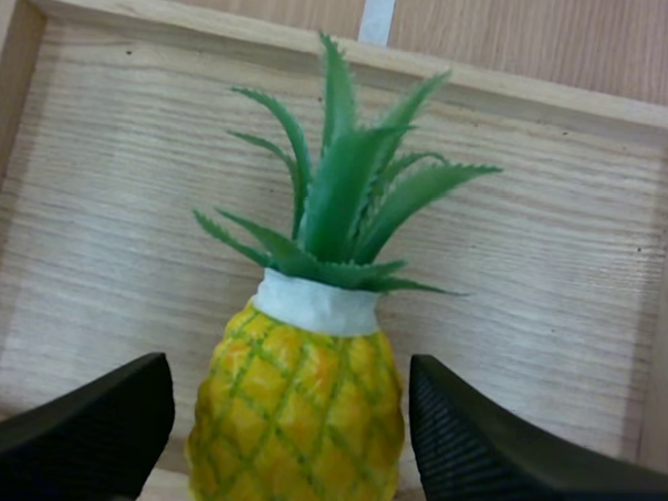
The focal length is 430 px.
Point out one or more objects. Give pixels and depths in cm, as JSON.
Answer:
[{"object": "pineapple", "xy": [298, 424], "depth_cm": 9.7}, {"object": "wooden tray", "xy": [116, 208], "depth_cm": 15.9}]

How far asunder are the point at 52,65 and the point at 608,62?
0.720 feet

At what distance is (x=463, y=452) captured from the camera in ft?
0.254

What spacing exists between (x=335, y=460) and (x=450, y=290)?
8.0 centimetres

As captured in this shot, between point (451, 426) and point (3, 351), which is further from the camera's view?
point (3, 351)

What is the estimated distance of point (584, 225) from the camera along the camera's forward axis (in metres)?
0.158

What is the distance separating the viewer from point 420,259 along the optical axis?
15.7 cm

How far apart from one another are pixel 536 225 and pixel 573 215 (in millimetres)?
15

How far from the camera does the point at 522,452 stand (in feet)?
0.205

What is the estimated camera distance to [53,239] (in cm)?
15.8

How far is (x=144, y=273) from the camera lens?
15.6 centimetres

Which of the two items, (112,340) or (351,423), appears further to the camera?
(112,340)

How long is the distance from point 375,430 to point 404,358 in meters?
0.053

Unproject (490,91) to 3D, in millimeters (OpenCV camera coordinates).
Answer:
(54, -55, 148)

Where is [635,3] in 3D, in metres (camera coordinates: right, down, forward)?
(0.124, -0.102, 0.175)

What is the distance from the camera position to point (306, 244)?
0.354ft

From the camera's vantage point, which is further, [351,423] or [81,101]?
[81,101]

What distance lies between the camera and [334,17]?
17.5cm
